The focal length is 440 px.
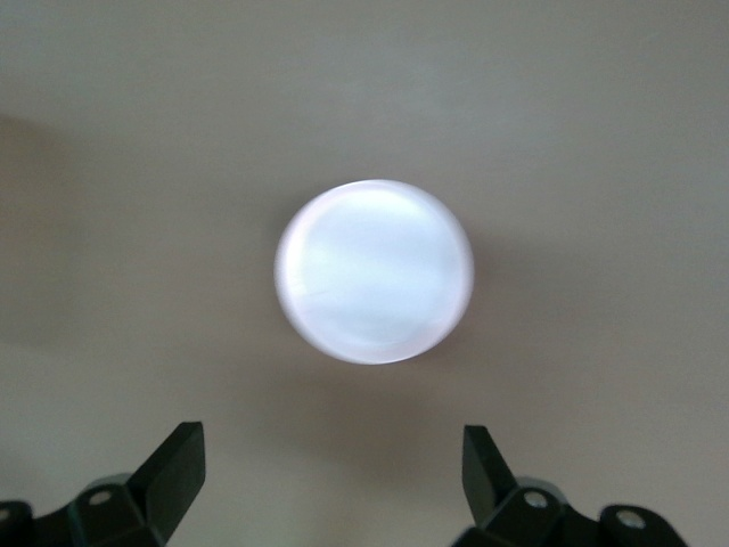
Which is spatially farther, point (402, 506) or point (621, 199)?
point (402, 506)

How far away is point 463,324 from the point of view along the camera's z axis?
454mm

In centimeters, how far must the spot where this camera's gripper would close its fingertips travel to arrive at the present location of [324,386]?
33.2

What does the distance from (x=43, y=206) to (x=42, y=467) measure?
0.33 m

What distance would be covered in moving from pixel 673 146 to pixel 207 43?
1.435 feet

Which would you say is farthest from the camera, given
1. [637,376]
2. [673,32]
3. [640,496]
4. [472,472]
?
[640,496]

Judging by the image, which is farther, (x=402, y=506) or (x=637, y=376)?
(x=402, y=506)

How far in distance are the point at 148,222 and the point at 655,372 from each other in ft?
1.79

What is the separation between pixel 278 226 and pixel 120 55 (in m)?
0.22

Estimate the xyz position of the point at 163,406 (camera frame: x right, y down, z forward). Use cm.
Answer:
(-23.9, 15.3, 51.3)

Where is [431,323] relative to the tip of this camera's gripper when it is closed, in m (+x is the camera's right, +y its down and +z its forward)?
(0.075, -0.012, 0.282)

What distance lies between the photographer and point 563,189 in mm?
411

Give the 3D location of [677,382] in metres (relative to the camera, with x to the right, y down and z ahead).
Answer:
(0.317, 0.110, 0.447)

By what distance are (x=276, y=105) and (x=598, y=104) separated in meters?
0.29

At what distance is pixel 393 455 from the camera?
0.50 meters

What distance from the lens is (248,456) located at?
519 mm

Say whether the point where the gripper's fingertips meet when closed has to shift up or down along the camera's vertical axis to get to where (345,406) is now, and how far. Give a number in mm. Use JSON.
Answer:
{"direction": "down", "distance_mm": 86}

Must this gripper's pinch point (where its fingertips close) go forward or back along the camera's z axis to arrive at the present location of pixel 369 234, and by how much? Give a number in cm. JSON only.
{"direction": "forward", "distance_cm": 27.0}

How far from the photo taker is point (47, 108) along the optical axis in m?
0.44

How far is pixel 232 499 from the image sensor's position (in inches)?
21.11

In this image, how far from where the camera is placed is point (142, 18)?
0.41 metres

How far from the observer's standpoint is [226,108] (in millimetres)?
422

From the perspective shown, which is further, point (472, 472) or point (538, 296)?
point (538, 296)

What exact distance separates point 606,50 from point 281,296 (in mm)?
379

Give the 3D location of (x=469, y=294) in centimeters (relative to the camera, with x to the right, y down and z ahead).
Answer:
(10.3, 1.9, 44.5)

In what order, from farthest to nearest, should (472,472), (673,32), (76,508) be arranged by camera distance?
(673,32), (472,472), (76,508)

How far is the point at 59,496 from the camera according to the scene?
559 millimetres
